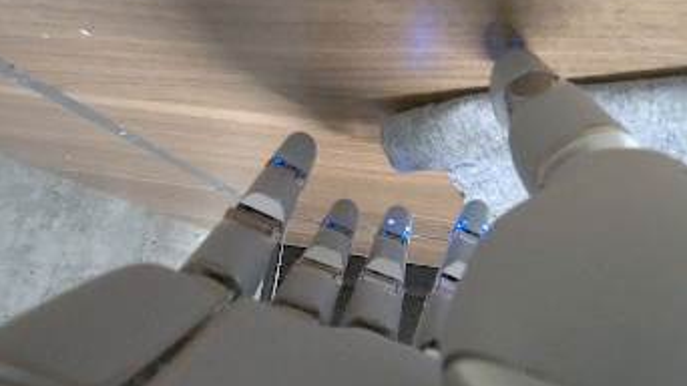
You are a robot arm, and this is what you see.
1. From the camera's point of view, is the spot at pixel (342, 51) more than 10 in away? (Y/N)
N
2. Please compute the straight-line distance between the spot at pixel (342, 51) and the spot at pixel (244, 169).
Looks like 195 mm.
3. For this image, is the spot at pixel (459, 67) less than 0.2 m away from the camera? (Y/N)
Y
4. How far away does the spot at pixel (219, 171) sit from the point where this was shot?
About 355 mm.
